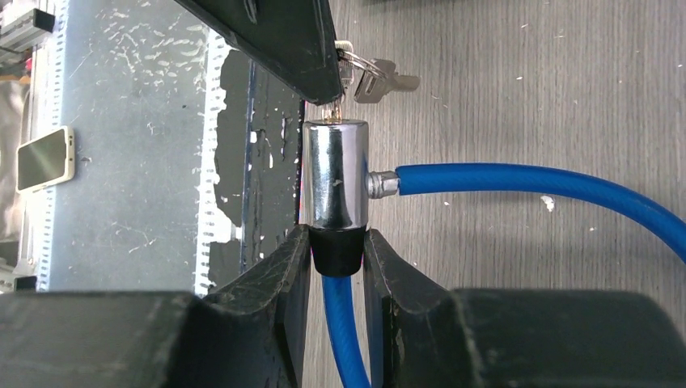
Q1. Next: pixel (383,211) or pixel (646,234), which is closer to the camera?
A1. pixel (646,234)

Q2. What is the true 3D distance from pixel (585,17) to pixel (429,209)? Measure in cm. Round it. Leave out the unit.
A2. 15

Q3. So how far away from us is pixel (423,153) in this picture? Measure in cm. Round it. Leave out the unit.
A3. 26

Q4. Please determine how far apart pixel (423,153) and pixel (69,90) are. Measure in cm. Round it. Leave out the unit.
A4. 56

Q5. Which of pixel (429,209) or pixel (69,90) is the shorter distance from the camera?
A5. pixel (429,209)

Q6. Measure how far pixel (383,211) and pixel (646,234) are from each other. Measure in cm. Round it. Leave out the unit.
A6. 16

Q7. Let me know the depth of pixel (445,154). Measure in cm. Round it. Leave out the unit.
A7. 25

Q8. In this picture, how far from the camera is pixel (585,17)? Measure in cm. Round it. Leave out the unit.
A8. 21

